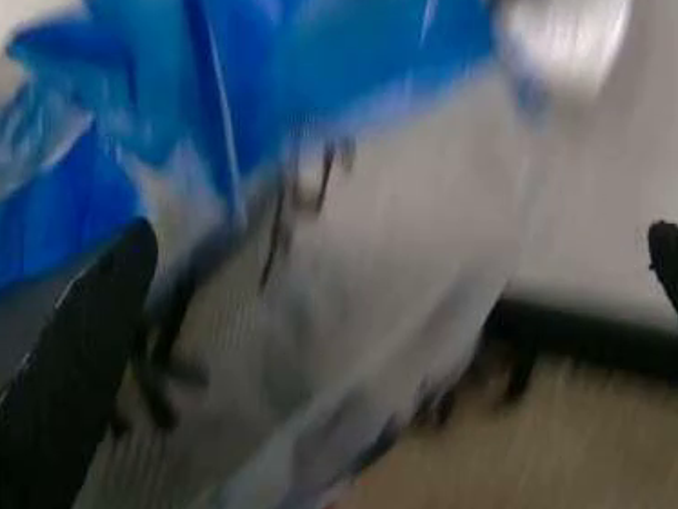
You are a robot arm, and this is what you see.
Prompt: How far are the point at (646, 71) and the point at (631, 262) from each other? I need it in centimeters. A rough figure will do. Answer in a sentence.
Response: In the real scene, the point at (646, 71) and the point at (631, 262) are separated by 11 cm, point to point.

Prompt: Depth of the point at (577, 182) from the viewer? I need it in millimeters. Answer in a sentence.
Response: The estimated depth of the point at (577, 182) from the camera is 422 mm.

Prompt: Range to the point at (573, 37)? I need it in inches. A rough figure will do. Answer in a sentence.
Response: The range from the camera to the point at (573, 37) is 13 in.

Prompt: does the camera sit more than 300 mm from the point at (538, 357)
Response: yes

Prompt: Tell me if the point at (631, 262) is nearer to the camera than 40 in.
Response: yes

